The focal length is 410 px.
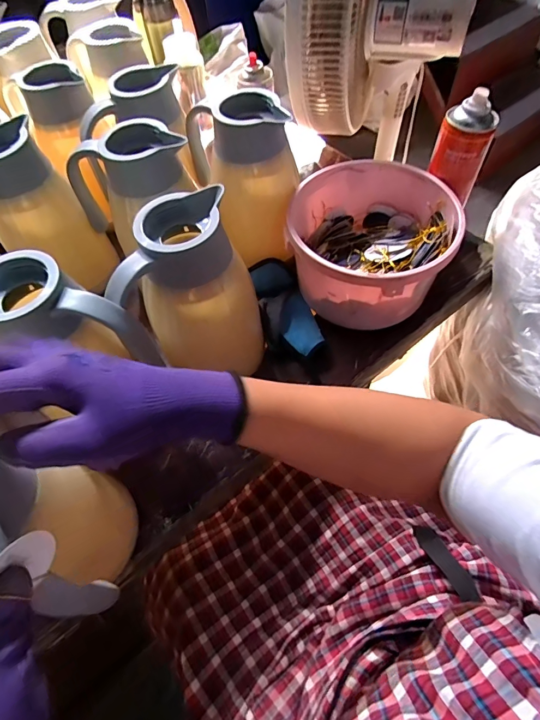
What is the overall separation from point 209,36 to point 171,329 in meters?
1.618

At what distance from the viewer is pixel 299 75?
0.628 metres

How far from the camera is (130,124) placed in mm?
502

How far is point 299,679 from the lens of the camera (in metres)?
0.458

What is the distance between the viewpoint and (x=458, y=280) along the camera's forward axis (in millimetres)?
634

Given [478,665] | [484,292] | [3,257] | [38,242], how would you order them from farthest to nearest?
[484,292] > [38,242] > [3,257] > [478,665]

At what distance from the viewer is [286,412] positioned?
10.86 inches

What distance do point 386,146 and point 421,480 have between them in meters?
0.798

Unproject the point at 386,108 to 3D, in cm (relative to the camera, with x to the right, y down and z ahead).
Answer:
(23.3, -50.3, 81.7)

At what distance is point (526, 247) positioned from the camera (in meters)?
0.578

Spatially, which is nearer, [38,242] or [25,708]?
[25,708]

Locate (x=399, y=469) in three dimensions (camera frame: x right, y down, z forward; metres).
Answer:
(0.098, 0.083, 0.311)

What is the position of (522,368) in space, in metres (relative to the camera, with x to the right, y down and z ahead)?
(0.328, 0.011, 0.530)

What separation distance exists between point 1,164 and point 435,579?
2.341ft

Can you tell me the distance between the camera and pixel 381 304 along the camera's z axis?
0.548 meters

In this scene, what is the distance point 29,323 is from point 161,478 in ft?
0.770

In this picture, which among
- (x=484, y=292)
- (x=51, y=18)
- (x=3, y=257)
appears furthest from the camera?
(x=51, y=18)

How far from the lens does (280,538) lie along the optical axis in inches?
22.20

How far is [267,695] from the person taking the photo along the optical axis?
1.457 ft

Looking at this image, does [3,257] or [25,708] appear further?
[3,257]

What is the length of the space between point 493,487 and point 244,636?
1.266 feet

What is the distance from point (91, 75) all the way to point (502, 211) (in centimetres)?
74.1

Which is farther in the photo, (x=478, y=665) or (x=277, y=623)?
(x=277, y=623)
